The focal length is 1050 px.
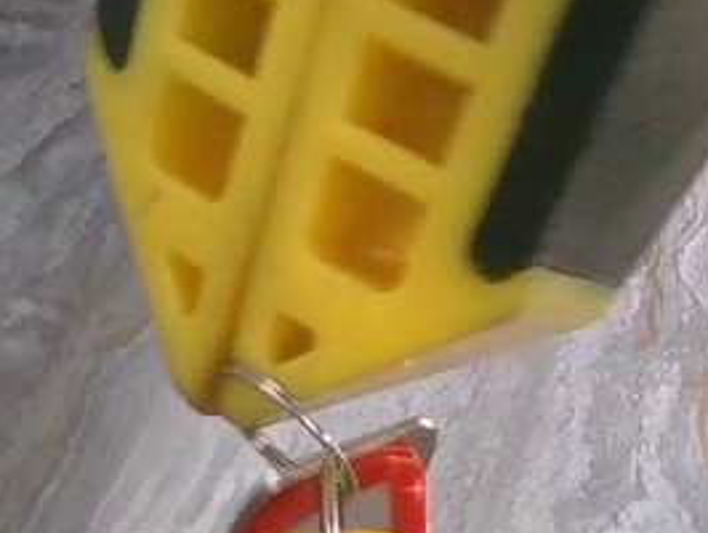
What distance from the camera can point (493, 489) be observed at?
11.35 inches

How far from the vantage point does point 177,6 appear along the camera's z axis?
0.308ft

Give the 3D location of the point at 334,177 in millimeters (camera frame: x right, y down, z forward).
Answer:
(-2, -8, 91)

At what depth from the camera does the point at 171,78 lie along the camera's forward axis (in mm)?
97

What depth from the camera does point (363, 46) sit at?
85 millimetres

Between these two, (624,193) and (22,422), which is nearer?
(624,193)

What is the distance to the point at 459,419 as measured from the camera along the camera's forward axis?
0.980 feet

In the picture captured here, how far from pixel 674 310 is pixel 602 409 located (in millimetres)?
41

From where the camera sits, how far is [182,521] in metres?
0.282

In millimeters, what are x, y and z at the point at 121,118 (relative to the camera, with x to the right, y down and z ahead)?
(-23, -14, 101)

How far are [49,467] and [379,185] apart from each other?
0.224 m

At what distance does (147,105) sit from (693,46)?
0.049 meters

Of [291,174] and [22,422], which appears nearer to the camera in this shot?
[291,174]

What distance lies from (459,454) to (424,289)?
0.214m

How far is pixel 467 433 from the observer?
296 mm

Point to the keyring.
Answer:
(328, 502)

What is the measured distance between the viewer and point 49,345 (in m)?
0.308
